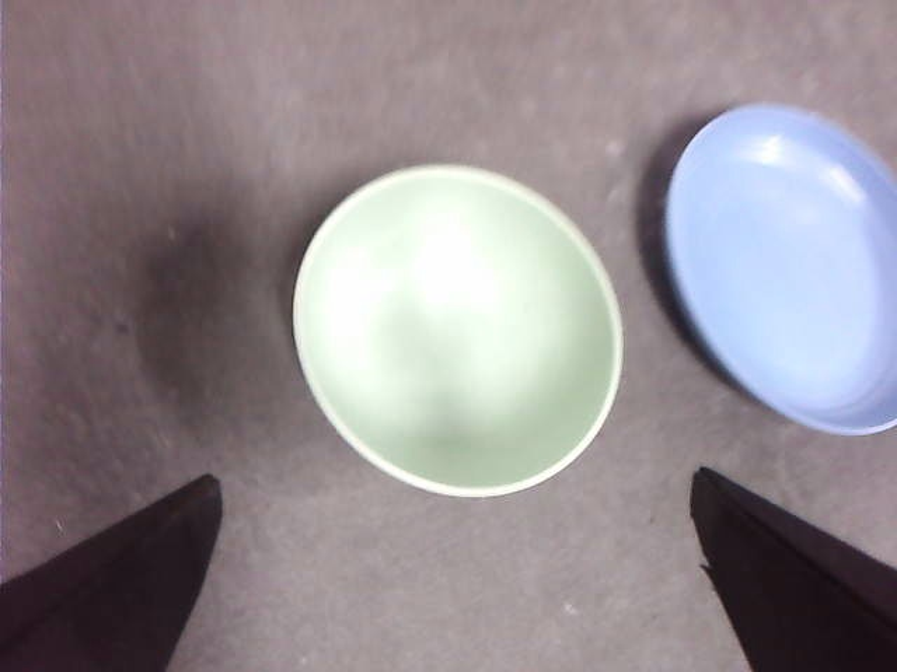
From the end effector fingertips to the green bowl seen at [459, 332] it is nineteen centimetres.
